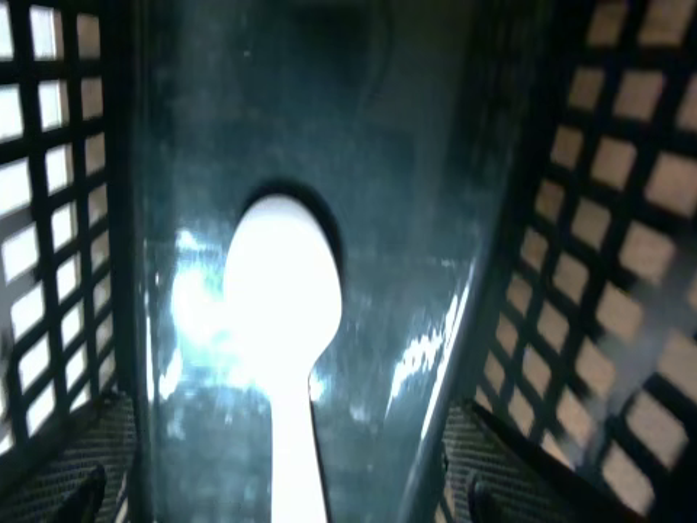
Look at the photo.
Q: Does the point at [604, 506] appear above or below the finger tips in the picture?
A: Below.
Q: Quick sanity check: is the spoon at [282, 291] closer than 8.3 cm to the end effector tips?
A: Yes.
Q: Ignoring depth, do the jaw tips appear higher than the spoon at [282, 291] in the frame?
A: No.
